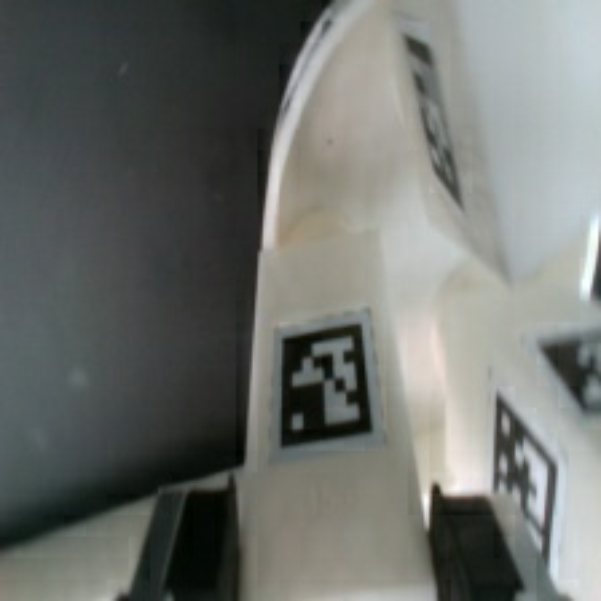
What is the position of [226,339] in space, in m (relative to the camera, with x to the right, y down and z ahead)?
(-0.030, 0.010, 0.164)

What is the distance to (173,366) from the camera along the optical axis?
0.17 meters

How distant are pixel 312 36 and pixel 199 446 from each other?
0.331 ft

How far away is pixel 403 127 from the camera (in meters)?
0.12

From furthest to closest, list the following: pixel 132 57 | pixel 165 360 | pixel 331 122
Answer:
pixel 165 360
pixel 132 57
pixel 331 122

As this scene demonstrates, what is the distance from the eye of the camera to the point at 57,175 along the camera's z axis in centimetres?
14.7

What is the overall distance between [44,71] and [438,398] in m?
0.14

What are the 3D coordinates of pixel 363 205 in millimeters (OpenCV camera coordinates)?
(17, -14, 119)

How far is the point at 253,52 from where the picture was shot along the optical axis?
0.14m

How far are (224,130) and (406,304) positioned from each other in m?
0.07

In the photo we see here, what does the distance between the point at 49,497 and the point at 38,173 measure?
0.255 feet

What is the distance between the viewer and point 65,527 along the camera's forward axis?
0.18 meters

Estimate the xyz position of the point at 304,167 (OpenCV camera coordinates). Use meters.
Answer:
(0.000, -0.020, 0.115)

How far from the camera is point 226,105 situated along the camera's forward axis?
14.5 centimetres

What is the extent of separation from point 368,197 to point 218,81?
5.9 centimetres

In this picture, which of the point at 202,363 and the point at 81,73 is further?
the point at 202,363

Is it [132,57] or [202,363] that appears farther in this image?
[202,363]

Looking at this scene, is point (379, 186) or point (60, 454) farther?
point (60, 454)

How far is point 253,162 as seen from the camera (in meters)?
0.15

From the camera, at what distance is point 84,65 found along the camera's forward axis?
0.459 feet

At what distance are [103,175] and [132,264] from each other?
2.0 cm

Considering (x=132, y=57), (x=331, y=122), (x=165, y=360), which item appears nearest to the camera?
(x=331, y=122)

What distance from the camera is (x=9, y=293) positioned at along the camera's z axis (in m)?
0.16
